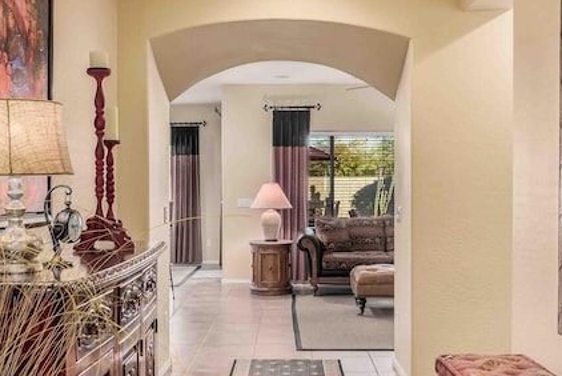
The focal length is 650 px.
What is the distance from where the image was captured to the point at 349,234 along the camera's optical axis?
8.45 metres

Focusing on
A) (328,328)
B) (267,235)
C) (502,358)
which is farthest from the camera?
(267,235)

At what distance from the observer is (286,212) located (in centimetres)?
906

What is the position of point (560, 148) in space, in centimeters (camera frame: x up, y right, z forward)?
(15, 110, 256)

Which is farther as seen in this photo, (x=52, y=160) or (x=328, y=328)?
(x=328, y=328)

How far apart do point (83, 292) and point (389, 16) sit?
10.3 ft

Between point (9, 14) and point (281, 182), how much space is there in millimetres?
6683

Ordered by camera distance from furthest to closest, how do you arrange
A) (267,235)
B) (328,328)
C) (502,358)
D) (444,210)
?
(267,235), (328,328), (444,210), (502,358)

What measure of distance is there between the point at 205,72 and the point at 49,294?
12.3ft

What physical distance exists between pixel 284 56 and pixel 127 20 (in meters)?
1.27

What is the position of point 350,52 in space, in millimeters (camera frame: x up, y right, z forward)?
(972, 503, 4687)

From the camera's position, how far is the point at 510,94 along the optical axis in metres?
4.18

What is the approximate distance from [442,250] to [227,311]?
11.3ft

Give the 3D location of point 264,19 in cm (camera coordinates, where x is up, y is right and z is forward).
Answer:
(110, -11, 425)

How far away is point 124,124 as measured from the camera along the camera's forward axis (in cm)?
427

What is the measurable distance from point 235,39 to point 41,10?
190 centimetres

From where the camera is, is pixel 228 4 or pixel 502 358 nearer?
pixel 502 358

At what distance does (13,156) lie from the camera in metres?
1.65

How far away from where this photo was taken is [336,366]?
4.91 metres

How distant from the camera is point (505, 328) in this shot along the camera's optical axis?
13.8 feet

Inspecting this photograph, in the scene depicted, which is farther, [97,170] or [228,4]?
[228,4]

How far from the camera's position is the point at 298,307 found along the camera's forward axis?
7.38m

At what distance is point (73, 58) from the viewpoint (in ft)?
10.9
